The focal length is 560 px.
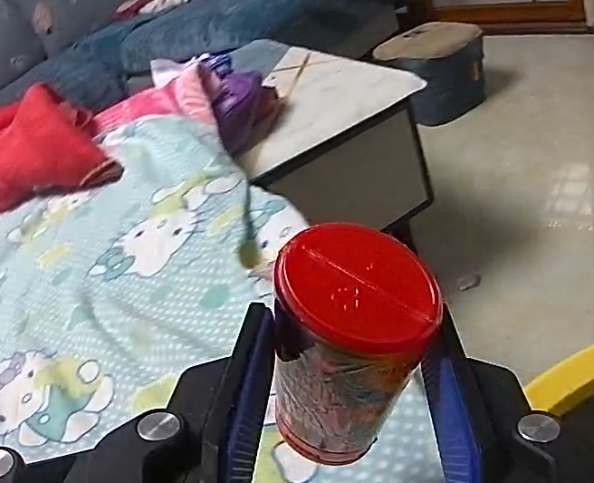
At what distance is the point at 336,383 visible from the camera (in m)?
0.110

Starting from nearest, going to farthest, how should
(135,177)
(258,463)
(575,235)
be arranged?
(258,463) < (135,177) < (575,235)

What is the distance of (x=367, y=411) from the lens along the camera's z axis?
0.120 meters

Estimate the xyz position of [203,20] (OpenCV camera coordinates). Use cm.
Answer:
(-34.5, -77.5, 184.9)

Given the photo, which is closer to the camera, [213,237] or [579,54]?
[213,237]

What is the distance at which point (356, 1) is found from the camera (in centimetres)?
202.0

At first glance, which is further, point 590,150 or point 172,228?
point 590,150

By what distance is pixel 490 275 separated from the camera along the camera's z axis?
1.071 m

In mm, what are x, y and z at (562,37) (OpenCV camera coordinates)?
(1035, -785, 1889)

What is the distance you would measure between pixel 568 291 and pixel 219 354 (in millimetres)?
866

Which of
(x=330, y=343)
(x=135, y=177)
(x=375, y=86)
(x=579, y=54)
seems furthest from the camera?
(x=579, y=54)

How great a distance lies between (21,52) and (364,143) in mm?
2331

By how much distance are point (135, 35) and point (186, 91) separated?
159.5cm

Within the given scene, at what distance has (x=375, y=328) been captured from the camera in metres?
0.101

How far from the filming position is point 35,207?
0.584 metres

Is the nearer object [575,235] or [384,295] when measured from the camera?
[384,295]

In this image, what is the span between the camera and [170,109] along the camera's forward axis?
2.489 feet

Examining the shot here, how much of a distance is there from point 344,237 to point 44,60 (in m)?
2.947

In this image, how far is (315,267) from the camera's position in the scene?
10.8 cm

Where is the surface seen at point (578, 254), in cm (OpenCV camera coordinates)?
(56.6, 3.5, 102.6)

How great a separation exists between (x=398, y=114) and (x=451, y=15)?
170.4cm

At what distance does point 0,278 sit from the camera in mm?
471

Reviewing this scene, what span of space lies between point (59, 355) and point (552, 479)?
347 millimetres
